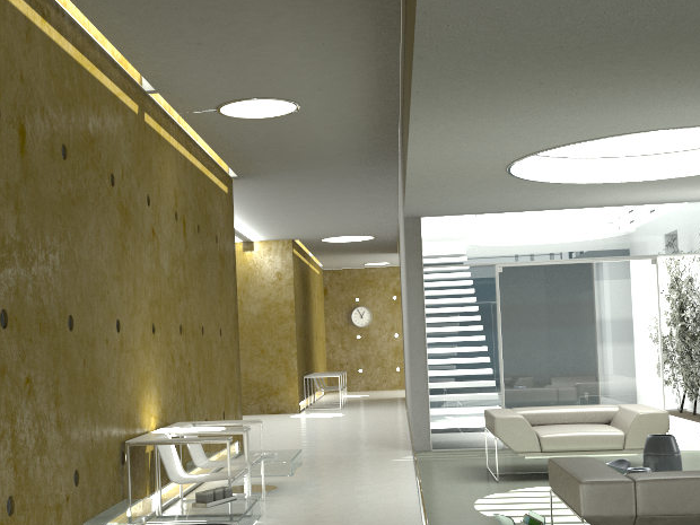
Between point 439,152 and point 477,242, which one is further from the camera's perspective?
point 477,242

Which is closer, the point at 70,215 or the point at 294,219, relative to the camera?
the point at 70,215

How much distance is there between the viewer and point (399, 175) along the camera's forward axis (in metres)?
12.4

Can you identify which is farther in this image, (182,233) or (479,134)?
(182,233)

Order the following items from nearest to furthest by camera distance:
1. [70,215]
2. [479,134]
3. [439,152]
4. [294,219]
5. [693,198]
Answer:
[70,215], [479,134], [439,152], [693,198], [294,219]

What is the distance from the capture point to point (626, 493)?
4674 millimetres

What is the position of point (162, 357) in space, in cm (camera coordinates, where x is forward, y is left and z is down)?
(793, 151, 76)

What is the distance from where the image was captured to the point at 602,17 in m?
4.75

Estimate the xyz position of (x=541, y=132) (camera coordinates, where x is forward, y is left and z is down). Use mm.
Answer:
(7285, -1349, -915)

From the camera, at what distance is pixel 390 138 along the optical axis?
1016cm

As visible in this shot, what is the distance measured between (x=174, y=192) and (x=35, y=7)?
339cm

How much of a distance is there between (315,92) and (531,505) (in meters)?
3.64

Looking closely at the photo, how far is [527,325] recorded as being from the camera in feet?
37.8

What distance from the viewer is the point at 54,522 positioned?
5.24m

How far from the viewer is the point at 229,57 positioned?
706cm

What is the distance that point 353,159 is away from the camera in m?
11.2

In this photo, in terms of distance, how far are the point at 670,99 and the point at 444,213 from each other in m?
5.20

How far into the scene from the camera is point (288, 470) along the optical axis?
341 inches

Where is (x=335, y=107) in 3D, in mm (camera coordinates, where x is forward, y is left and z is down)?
(8743, 128, -1329)

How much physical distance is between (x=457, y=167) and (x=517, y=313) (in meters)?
3.46

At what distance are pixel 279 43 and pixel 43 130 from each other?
77.5 inches

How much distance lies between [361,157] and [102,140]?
15.9 ft

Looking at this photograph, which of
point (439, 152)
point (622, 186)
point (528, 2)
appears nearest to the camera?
point (528, 2)
